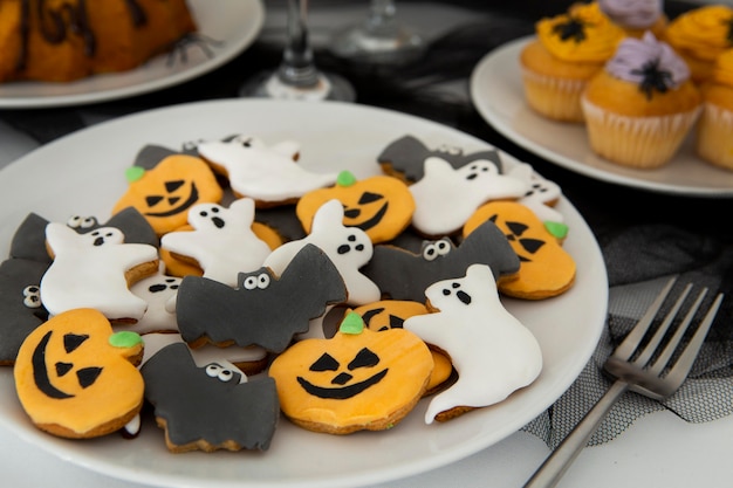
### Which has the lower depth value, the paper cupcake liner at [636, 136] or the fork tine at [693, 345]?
the fork tine

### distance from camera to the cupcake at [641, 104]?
around 71.4 centimeters

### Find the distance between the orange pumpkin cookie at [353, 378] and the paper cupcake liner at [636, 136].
around 27.9 centimeters

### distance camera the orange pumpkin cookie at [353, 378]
around 52.1 centimeters

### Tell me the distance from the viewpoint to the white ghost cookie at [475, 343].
around 53.7 centimeters

